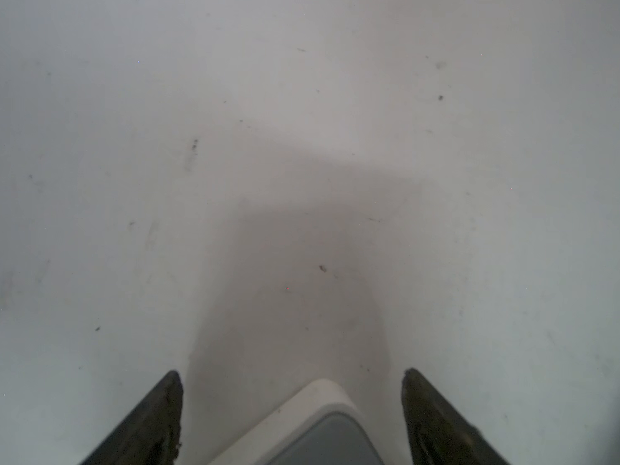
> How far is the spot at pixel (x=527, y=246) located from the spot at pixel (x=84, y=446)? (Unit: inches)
7.1 inches
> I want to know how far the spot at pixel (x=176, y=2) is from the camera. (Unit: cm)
12.2 centimeters
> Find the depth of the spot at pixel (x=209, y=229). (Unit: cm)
10.9 centimeters
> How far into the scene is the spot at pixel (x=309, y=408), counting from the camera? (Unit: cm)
10.4 centimeters
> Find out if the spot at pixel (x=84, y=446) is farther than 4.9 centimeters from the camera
yep
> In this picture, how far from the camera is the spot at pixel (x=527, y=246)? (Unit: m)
0.121 meters
